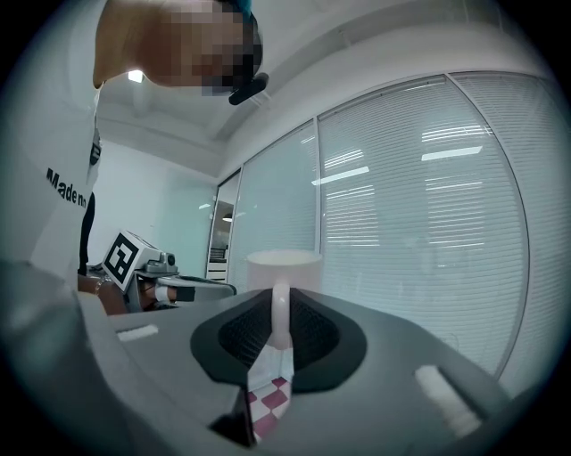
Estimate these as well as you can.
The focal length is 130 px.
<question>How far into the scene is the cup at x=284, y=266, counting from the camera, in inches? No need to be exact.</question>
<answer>4 in.</answer>
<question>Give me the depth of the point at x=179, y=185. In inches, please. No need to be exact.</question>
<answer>83 in.</answer>
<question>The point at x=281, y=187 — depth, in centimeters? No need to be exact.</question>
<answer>127 cm.</answer>
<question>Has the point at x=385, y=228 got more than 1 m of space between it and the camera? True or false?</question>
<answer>False.</answer>
